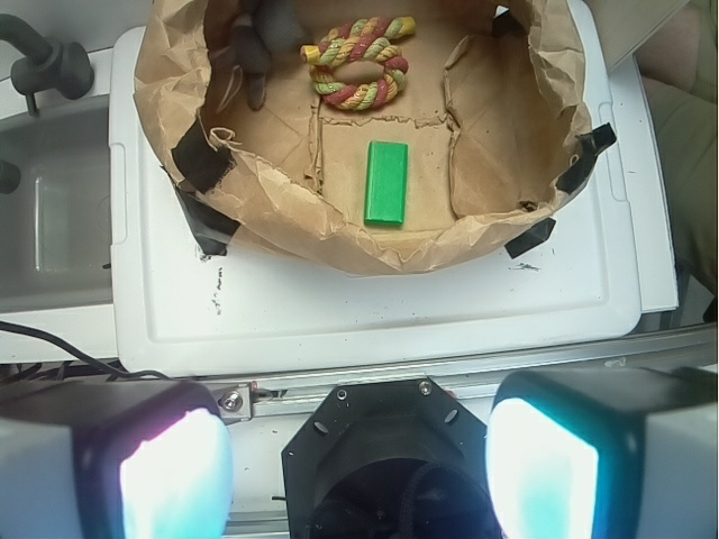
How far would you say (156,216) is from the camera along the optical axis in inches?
11.80

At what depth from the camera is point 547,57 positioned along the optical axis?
0.186 metres

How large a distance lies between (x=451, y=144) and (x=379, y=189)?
7.0cm

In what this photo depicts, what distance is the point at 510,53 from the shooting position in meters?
0.278

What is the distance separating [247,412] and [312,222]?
18.3cm

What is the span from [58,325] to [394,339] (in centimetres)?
28.1

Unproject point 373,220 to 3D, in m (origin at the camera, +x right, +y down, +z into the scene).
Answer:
(0.024, -0.041, 0.280)

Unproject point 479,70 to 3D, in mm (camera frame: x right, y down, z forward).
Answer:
(110, -164, 287)

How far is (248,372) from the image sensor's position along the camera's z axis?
29.1 cm

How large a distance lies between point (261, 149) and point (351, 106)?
0.078m

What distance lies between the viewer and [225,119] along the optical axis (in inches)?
11.57

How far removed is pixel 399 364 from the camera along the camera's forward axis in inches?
11.39

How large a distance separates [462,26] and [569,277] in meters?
0.223

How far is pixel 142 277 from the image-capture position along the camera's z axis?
29.5 centimetres

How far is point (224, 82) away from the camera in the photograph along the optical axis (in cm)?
27.6

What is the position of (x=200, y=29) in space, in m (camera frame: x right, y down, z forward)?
(-0.079, -0.137, 0.197)

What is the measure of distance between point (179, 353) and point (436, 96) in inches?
11.51

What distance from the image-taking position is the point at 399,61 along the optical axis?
0.268m
